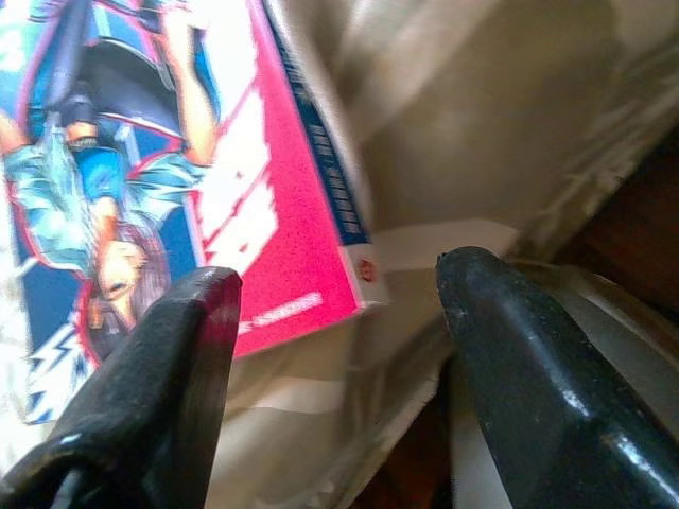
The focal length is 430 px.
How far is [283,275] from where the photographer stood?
13.2 cm

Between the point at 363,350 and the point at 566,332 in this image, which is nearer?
the point at 566,332

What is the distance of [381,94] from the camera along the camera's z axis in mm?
132

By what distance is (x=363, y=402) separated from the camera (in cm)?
16.9

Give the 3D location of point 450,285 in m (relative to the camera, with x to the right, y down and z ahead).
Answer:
(0.027, 0.008, 0.100)

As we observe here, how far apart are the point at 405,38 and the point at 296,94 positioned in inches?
1.46

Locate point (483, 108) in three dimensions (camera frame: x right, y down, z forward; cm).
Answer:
(4.6, -4.5, 13.2)

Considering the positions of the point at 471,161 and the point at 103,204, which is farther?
the point at 103,204

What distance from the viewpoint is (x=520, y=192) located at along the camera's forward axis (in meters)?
0.154

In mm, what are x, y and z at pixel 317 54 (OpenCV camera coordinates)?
(-6, -63, 135)

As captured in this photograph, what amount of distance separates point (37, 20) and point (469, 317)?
0.240 m

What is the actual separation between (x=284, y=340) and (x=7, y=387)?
0.162m

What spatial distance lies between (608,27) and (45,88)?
232 millimetres

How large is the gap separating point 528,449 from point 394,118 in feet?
0.329

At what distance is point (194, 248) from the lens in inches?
6.06

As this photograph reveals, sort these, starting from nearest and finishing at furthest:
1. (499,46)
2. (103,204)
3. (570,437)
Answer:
(570,437)
(499,46)
(103,204)

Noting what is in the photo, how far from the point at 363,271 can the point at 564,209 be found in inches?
4.77

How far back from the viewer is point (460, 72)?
0.419ft

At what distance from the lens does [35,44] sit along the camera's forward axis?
202 millimetres

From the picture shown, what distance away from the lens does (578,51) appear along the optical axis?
131mm

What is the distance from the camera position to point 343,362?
147 mm

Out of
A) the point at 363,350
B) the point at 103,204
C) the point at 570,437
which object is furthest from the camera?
the point at 103,204

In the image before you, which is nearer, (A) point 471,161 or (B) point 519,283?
(B) point 519,283
